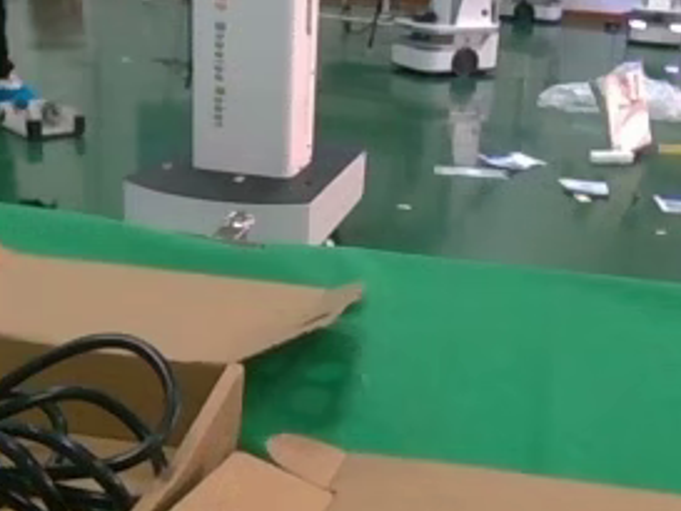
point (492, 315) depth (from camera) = 0.69 m
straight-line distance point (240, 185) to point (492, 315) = 1.98 m
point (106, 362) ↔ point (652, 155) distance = 3.94 m
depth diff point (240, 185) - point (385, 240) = -0.43 m
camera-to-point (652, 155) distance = 4.14 m
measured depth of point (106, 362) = 0.51 m
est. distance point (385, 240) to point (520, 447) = 2.53 m
